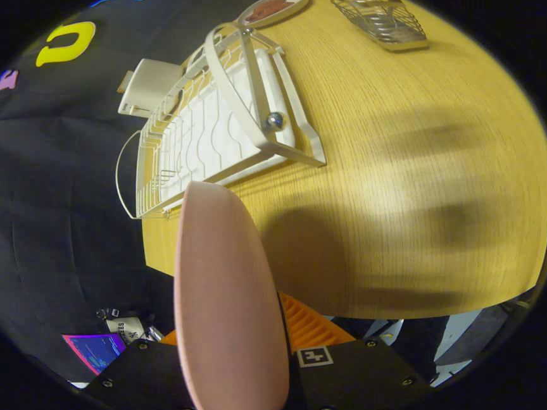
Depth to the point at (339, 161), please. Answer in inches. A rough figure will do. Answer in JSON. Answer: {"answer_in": 8}
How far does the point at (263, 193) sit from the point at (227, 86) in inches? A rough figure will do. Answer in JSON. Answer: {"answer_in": 6}
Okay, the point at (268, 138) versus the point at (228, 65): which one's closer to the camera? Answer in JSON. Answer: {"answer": "point at (268, 138)"}
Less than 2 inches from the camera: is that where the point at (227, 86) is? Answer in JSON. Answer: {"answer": false}
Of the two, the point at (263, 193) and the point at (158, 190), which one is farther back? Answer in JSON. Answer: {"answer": "point at (158, 190)"}
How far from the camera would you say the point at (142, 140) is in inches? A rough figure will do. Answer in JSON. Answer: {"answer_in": 16}
